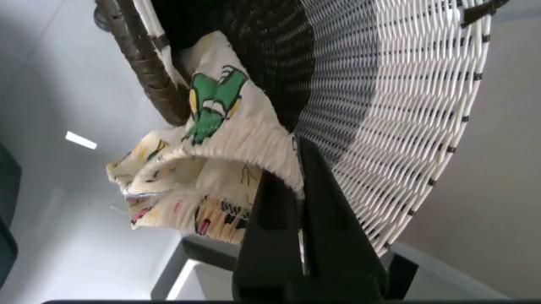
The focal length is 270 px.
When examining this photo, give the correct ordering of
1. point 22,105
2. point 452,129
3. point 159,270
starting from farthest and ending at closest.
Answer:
point 159,270 > point 22,105 > point 452,129

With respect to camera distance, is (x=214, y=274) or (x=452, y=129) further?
(x=214, y=274)

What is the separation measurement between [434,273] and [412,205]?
2.029ft

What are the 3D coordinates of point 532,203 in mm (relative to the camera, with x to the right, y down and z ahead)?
(644, 128, 656)

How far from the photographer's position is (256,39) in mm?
577

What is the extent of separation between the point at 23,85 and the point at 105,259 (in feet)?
1.263

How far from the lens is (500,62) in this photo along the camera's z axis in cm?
82.6

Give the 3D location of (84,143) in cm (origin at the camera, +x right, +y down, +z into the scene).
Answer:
(-36.6, -1.7, 53.5)

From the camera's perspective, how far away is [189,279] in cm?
55.5

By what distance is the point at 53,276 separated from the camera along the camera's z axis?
0.566 metres

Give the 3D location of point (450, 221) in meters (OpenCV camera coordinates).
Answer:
(0.519, 0.200, 0.771)

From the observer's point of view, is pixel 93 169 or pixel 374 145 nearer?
pixel 374 145

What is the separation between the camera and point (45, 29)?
1.561ft

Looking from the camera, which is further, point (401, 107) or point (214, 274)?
point (214, 274)

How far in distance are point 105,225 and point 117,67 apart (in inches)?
13.17

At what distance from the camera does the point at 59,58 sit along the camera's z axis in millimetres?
492

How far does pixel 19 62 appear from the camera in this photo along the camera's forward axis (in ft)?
1.536

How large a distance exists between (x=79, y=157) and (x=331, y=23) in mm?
539

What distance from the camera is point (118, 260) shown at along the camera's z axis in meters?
0.611

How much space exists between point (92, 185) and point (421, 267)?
89.3 cm

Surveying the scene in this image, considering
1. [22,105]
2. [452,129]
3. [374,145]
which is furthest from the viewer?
[22,105]

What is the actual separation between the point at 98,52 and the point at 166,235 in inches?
16.50

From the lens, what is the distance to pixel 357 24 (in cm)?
41.5
